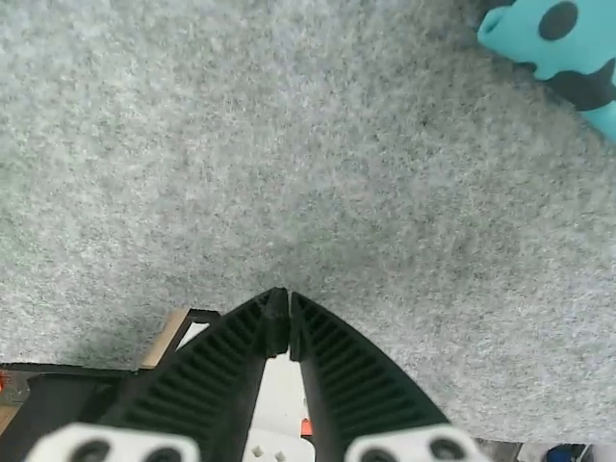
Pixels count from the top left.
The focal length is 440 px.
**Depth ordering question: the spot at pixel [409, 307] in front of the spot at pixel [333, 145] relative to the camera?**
No.

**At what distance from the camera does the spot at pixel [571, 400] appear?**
It's roughly 24.9 cm from the lens.

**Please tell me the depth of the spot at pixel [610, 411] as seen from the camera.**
The depth is 25.1 cm.

